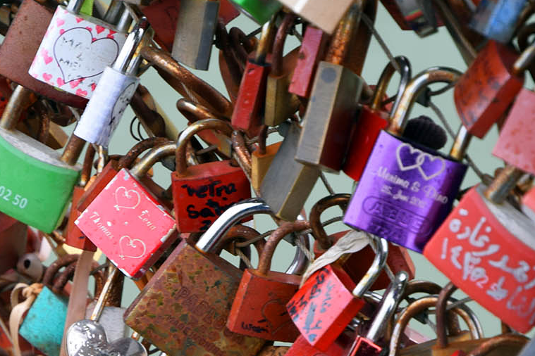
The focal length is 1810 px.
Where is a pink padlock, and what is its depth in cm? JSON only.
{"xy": [129, 217], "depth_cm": 67.4}
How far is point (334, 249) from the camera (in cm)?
63.3
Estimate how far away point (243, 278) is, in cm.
65.2
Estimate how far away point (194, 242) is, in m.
0.669
